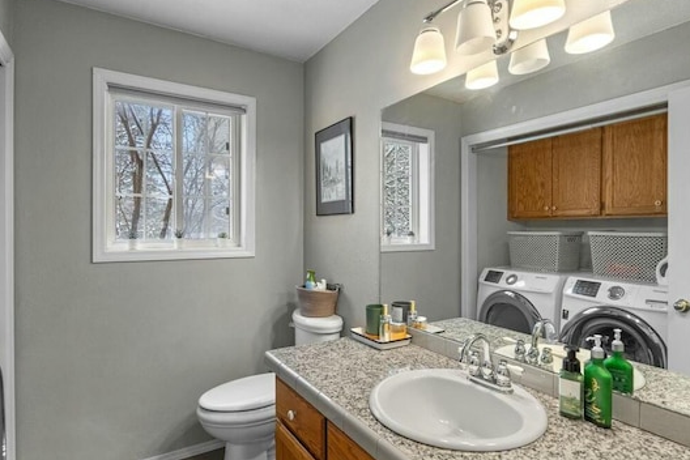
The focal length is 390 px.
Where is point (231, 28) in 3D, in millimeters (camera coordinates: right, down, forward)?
(-619, -1111, 2226)

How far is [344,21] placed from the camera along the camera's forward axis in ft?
7.04

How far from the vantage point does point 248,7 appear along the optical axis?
203 cm

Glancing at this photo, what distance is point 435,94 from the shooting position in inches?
62.8

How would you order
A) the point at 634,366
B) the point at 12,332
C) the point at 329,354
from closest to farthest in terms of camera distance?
the point at 634,366 → the point at 329,354 → the point at 12,332

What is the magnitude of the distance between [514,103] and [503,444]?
1028mm

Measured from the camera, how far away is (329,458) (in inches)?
43.4

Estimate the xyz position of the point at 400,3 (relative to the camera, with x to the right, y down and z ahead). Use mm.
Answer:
(256, -1031, 1812)

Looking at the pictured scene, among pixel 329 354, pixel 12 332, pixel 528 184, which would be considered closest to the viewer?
pixel 528 184

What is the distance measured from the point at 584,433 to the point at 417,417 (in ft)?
1.49

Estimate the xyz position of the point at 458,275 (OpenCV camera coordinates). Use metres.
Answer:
(0.44, 0.18, 1.52)

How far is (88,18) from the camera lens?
2050 mm

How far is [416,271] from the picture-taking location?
5.69ft

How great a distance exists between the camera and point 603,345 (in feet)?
3.44

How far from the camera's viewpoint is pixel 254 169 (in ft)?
8.06

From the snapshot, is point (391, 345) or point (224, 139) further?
point (224, 139)

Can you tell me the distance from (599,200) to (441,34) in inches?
35.2

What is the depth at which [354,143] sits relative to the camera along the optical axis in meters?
2.11

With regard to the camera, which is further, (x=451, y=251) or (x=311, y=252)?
(x=311, y=252)

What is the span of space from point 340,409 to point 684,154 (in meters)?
1.03

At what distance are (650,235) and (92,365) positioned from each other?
2414mm

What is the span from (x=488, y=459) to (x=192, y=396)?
1955 mm

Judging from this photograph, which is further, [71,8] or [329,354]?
[71,8]
